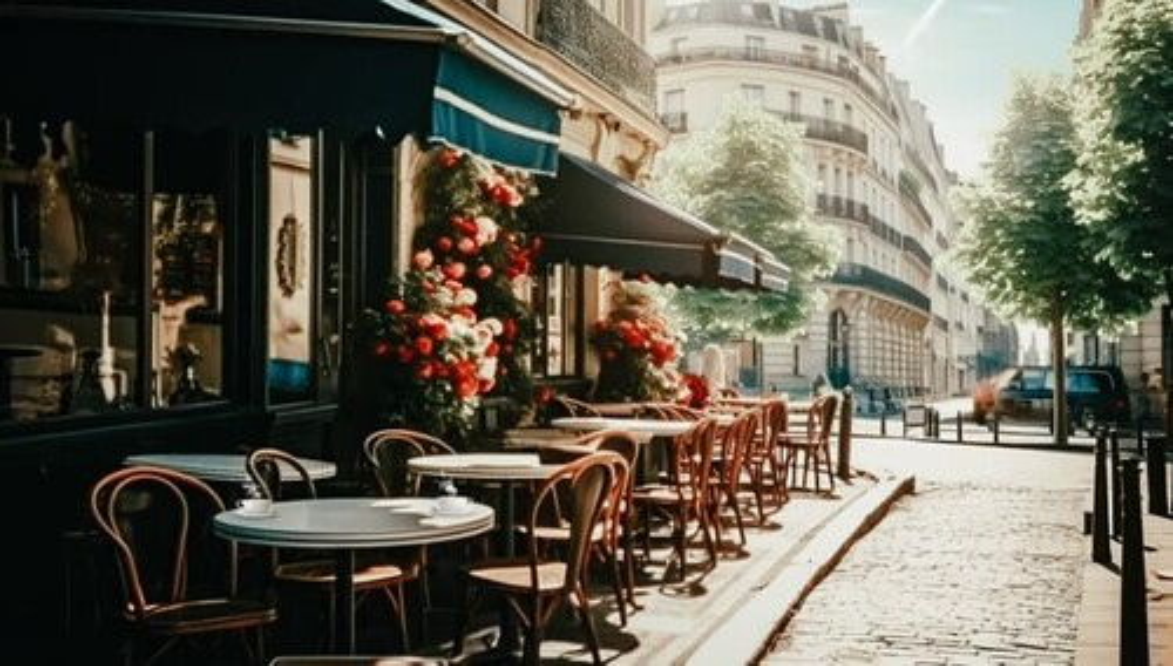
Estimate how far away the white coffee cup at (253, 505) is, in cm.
426.8
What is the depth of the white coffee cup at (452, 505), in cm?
455.5
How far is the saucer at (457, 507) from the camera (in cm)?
452.3
